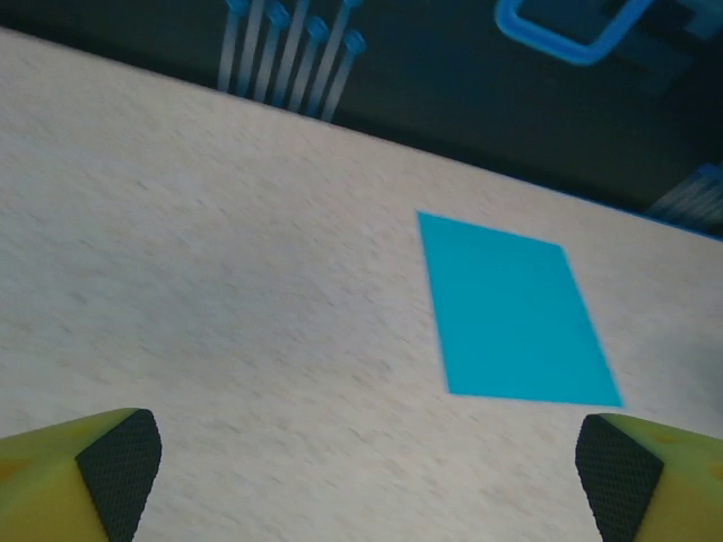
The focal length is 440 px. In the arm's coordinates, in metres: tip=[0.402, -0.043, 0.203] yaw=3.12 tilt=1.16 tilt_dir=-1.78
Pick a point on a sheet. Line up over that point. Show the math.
Sheet: at (514, 311)
Where the gripper would land: (229, 533)
Error right in the picture: about 0.230 m
Error up in the picture: about 0.195 m
Picture right, in the arm's axes = (cos(yaw), sin(yaw)) = (cos(3.12), sin(3.12)) = (-1.000, 0.022)
Picture up, in the arm's axes = (-sin(yaw), cos(yaw)) = (-0.022, -1.000)
Move = error right * picture right + error up * picture up = 0.230 * (-1.000, 0.022) + 0.195 * (-0.022, -1.000) = (-0.234, -0.190) m
Target = tip + move = (0.402, -0.043) + (-0.234, -0.190) = (0.168, -0.233) m
Length of the move = sqrt((-0.234)^2 + (-0.190)^2) = 0.301 m
Lined up before moving (within 0.02 m)? 0.301 >= 0.02, so no
